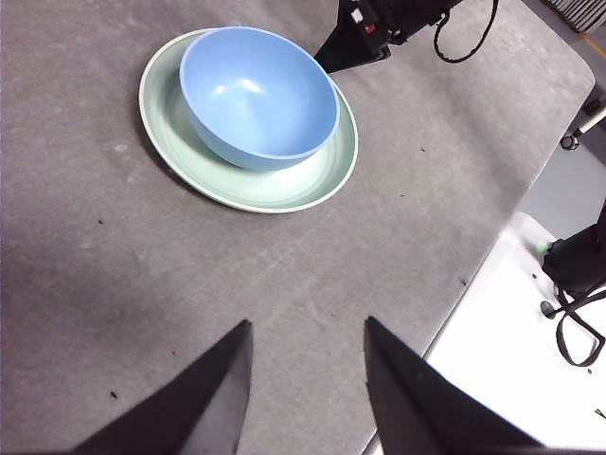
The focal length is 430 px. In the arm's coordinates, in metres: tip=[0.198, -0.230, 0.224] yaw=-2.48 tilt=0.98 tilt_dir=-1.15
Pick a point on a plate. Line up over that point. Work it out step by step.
Plate: at (295, 189)
Spot straight below the gripper: (210, 434)
Offset right in the image ≈ 0.049 m
Offset up in the image ≈ 0.204 m
Image right, in the arm's axes = (cos(yaw), sin(yaw)) = (cos(-2.48), sin(-2.48)) = (-0.789, -0.614)
Image up, in the arm's axes = (-sin(yaw), cos(yaw)) = (0.614, -0.789)
Move = offset right × image right + offset up × image up = 0.049 × (-0.789, -0.614) + 0.204 × (0.614, -0.789) = (0.087, -0.191) m
Goal = tip + move = (0.198, -0.230) + (0.087, -0.191) = (0.285, -0.421) m
Distance to move = √(0.087² + (-0.191)²) = 0.210 m
Lined up already (within 0.02 m)? 0.210 ≥ 0.02, so no
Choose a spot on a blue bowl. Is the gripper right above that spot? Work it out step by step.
Blue bowl: at (261, 101)
Spot straight below the gripper: (210, 434)
Offset right in the image ≈ 0.010 m
Offset up in the image ≈ 0.295 m
Image right, in the arm's axes = (cos(yaw), sin(yaw)) = (cos(-2.48), sin(-2.48)) = (-0.789, -0.614)
Image up, in the arm's axes = (-sin(yaw), cos(yaw)) = (0.614, -0.789)
Move = offset right × image right + offset up × image up = 0.010 × (-0.789, -0.614) + 0.295 × (0.614, -0.789) = (0.173, -0.239) m
Goal = tip + move = (0.198, -0.230) + (0.173, -0.239) = (0.371, -0.469) m
Distance to move = √(0.173² + (-0.239)²) = 0.295 m
Lined up (within 0.02 m)? 0.295 ≥ 0.02, so no
